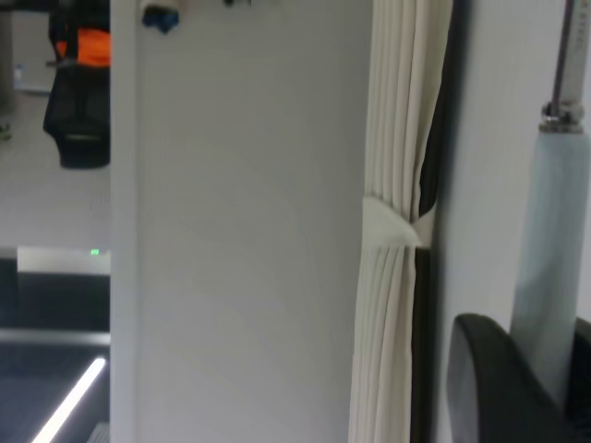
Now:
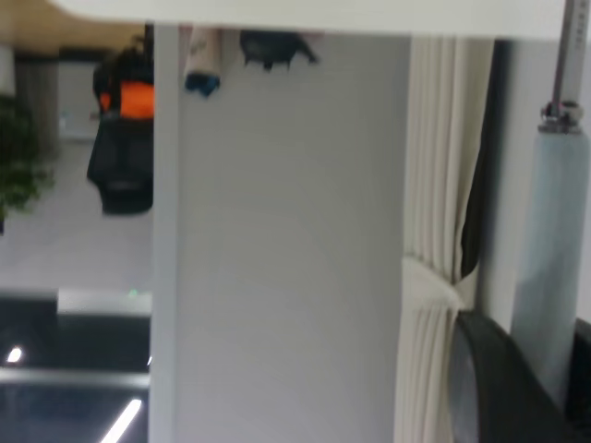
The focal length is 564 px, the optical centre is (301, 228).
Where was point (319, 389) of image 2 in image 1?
[280, 332]
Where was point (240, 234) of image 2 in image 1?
[201, 178]
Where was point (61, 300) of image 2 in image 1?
[21, 257]
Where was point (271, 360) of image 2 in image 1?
[233, 303]
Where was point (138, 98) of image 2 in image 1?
[94, 46]
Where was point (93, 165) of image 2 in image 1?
[50, 116]
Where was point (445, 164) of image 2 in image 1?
[406, 103]
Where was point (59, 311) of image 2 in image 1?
[20, 269]
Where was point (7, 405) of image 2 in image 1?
out of view
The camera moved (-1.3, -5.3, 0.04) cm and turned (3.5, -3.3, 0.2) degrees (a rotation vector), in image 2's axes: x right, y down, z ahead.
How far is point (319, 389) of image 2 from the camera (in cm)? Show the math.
Match in image 1: (280, 332)
Lens distortion: small
Without the rotation = (280, 332) rotated by (-3.5, 3.3, -0.2) degrees = (313, 368)
Disparity in y = 368 - 389 = -21 px
Pixels from centre = 368 - 228 = 140 px
Depth = (focal length · move down - pixels from centre · move ahead) / disparity = (564 · (-5.3) - 140 · 0.04) / (-21) = (-2989.2 - 5.6) / (-21) = -2994.8 / (-21) = 142.6 cm
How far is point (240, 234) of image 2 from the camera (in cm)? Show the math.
Match in image 1: (201, 178)
Lens distortion: small
Without the rotation = (201, 178) rotated by (-3.5, 3.3, -0.2) degrees = (234, 213)
Disparity in y = 213 - 234 = -21 px
Pixels from centre = 213 - 228 = -15 px
Depth = (focal length · move down - pixels from centre · move ahead) / disparity = (564 · (-5.3) - (-15) · 0.04) / (-21) = (-2989.2 - (-0.6)) / (-21) = -2988.6 / (-21) = 142.3 cm
